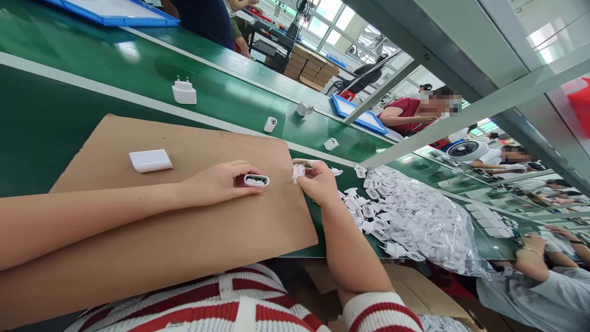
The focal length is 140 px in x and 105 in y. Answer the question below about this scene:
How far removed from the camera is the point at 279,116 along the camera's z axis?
22.96 inches

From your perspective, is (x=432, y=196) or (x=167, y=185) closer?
(x=167, y=185)

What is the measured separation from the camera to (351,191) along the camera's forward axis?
0.436 metres

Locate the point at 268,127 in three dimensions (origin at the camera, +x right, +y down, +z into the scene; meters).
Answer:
(-0.094, -0.170, 0.462)

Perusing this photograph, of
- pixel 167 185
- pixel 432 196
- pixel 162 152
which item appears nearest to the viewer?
pixel 167 185

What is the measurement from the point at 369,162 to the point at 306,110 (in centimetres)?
40.5

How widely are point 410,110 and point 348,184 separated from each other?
3.972 ft

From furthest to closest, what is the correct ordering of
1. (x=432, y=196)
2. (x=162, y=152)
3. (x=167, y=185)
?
(x=432, y=196) > (x=162, y=152) > (x=167, y=185)

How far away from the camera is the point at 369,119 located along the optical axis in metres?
1.193

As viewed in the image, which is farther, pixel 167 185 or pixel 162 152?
pixel 162 152

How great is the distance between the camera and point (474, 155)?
1.372 metres

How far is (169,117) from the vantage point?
0.355 metres

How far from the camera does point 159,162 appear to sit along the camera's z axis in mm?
242

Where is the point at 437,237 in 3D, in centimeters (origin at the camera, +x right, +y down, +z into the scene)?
(38.2, 25.4, 39.4)

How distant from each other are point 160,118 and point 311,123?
1.765 feet

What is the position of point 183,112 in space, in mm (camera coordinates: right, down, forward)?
(-288, -183, 365)

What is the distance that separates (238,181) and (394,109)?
4.622 feet

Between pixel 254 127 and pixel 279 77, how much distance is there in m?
0.679

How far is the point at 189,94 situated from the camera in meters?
0.387

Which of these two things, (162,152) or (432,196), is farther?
(432,196)

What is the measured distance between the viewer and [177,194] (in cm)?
19.6

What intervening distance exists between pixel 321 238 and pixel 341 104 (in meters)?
1.013

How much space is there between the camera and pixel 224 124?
395 millimetres
